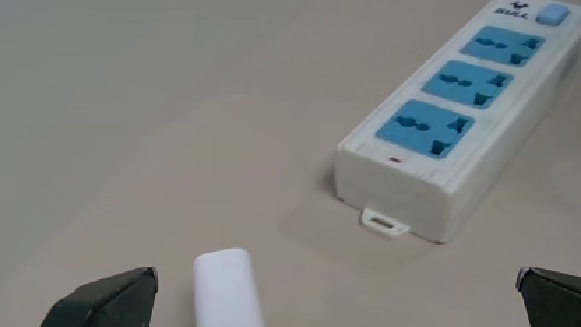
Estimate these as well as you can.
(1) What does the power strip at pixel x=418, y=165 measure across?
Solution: 6.4 centimetres.
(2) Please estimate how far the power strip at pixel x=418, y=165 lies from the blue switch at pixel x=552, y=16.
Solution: 14.4 centimetres.
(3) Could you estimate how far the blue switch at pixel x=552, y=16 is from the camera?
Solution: 30.1 centimetres.
